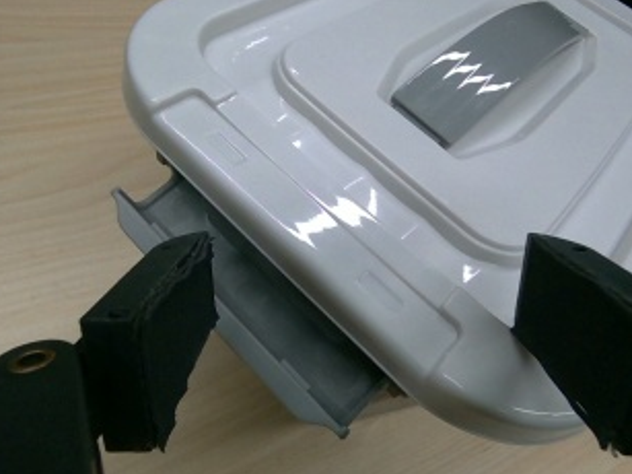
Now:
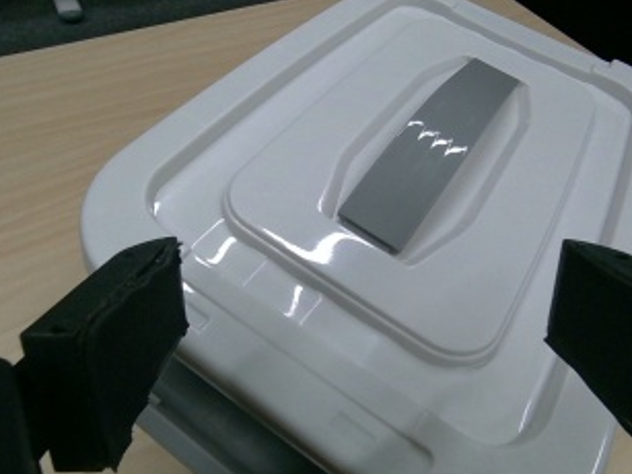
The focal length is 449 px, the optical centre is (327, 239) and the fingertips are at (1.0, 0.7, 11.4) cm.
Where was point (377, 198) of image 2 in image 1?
[432, 95]
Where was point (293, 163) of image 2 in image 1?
[353, 47]
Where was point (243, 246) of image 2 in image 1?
[290, 107]
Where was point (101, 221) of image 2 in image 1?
[151, 48]
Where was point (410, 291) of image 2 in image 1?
[458, 183]
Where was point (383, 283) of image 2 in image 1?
[432, 170]
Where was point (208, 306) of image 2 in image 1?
[250, 149]
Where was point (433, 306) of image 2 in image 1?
[479, 201]
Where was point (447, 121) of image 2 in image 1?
[506, 48]
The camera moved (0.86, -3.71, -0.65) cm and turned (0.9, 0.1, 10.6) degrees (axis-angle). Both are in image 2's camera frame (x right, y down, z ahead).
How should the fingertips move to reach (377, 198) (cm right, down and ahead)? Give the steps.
In image 1: (432, 95)
Lens distortion: small
With the camera's turn undone = (432, 95) rotated by (-0.9, -0.1, -10.6) degrees = (403, 86)
Disparity in y = 86 - 198 = -112 px
Pixels from centre = 86 - 239 = -153 px
Depth = (focal length * move down - pixels from centre * move ahead) / disparity = (449 * (-3.71) - (-153) * (-0.65)) / (-112) = (-1665.79 - 99.45) / (-112) = -1765.24 / (-112) = 15.8 cm
Right of the camera = (x - centre x) * depth / focal length = (377 - 327) * 15.8 / 449 = 1.8 cm
Down from the camera = (y - centre y) * depth / focal length = (198 - 239) * 15.8 / 449 = -1.4 cm
From the fingertips = (right, down, depth) - fingertips = (1.8, -1.4, 15.8) - (1.0, 0.7, 11.4) = (0.8, -2.1, 4.4) cm
Between the fingers? no
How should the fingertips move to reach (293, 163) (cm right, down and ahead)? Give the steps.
In image 1: (353, 47)
Lens distortion: small
With the camera's turn undone = (353, 47) rotated by (-0.9, -0.1, -10.6) degrees = (317, 54)
Disparity in y = 54 - 163 = -109 px
Pixels from centre = 54 - 239 = -185 px
Depth = (focal length * move down - pixels from centre * move ahead) / disparity = (449 * (-3.71) - (-185) * (-0.65)) / (-109) = (-1665.79 - 120.25) / (-109) = -1786.04 / (-109) = 16.4 cm
Right of the camera = (x - centre x) * depth / focal length = (293 - 327) * 16.4 / 449 = -1.2 cm
Down from the camera = (y - centre y) * depth / focal length = (163 - 239) * 16.4 / 449 = -2.8 cm
From the fingertips = (right, down, depth) - fingertips = (-1.2, -2.8, 16.4) - (1.0, 0.7, 11.4) = (-2.2, -3.5, 5.0) cm
Between the fingers? no
